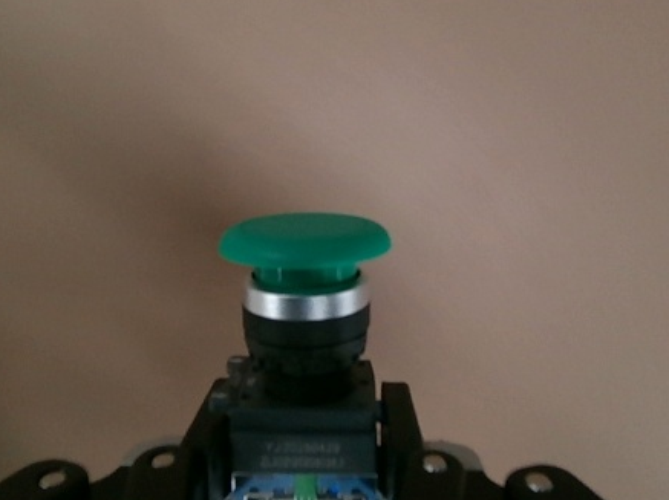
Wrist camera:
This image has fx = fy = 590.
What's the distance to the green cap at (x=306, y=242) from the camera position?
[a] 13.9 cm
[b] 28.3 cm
a
